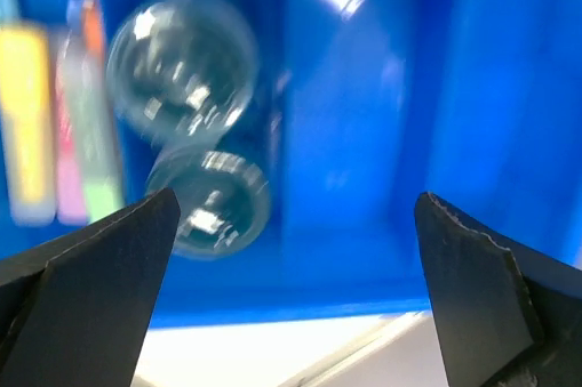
Suppose a robot drags the jars at pixel (183,64) a little to the right. Relative to the image, is that away from the centre or toward the centre?
toward the centre
If one arm comes in from the left edge of the photo and another from the right, which arm is farther from the bin at pixel (497,75), left or right?
left
After exchanging the two side halves of this picture, would the right half contain the highlighters at pixel (23,121)?
yes
Which edge should a side-to-side scan start from, left or right, if the jars at pixel (183,64) is meant to come after the highlighters at pixel (23,121)?
left
Is a leftward sweep from the image centre the one that risks meeting the bin at pixel (497,75)?
no
